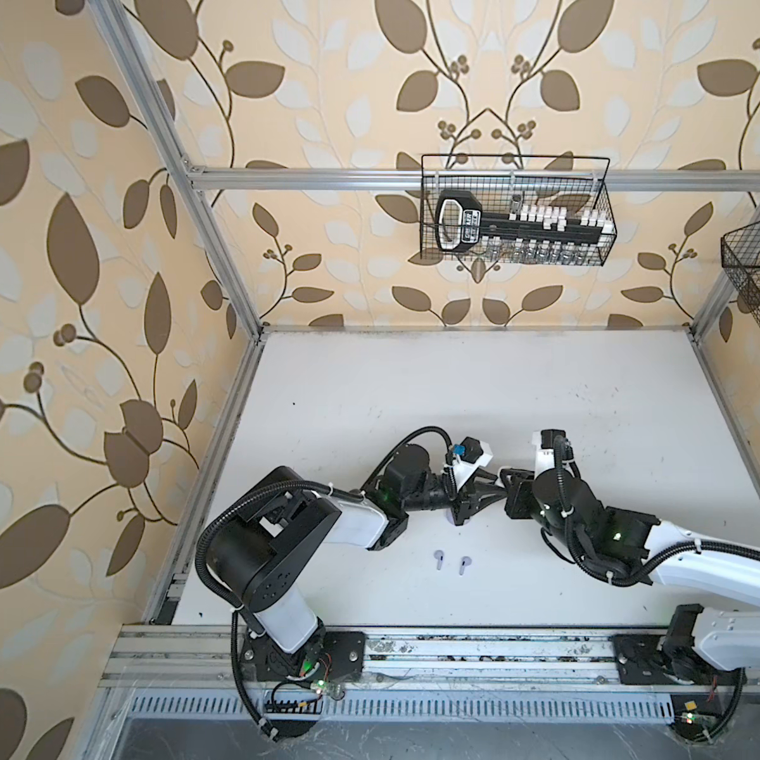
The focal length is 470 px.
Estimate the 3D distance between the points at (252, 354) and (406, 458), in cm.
72.9
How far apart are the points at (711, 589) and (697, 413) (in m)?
0.625
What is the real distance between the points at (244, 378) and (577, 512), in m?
0.930
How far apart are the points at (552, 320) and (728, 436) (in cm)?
48.7
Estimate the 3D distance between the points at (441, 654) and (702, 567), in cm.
45.4
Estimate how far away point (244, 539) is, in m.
0.480
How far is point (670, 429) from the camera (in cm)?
103.5
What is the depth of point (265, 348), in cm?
120.0
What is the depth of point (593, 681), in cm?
73.9
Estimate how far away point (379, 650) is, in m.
0.765
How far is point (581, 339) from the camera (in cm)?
122.0
